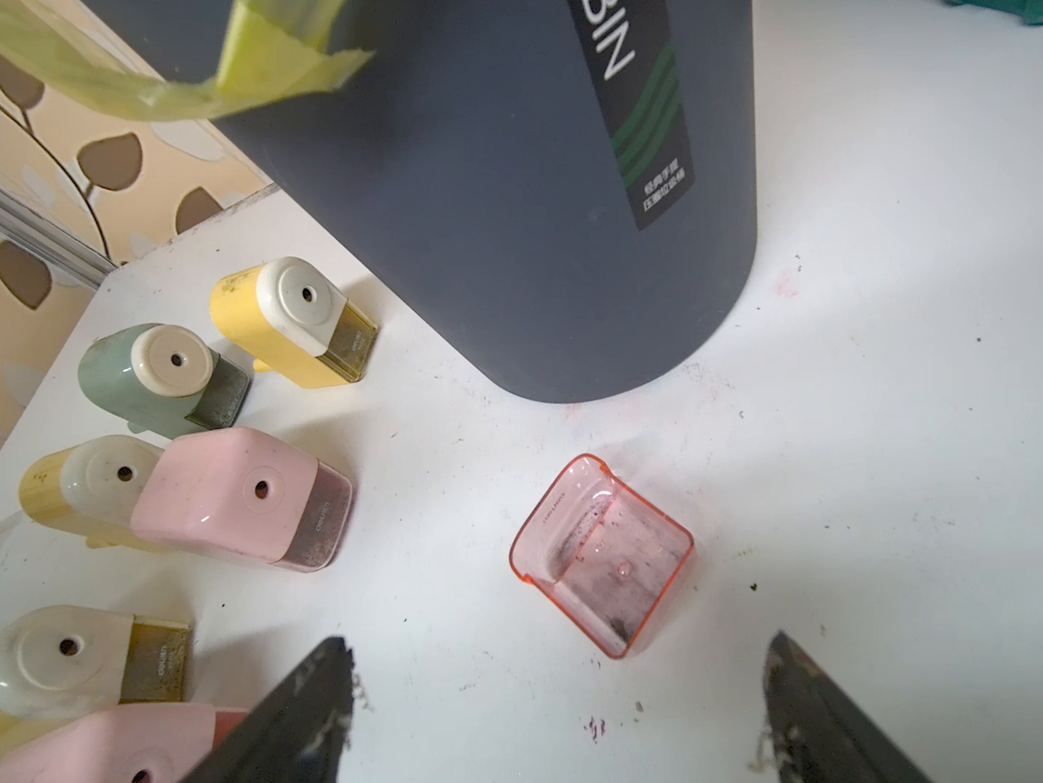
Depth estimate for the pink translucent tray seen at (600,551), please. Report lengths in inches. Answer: Looks like 8.5 in.
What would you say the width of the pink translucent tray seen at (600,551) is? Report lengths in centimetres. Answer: Best guess: 7.0 cm.
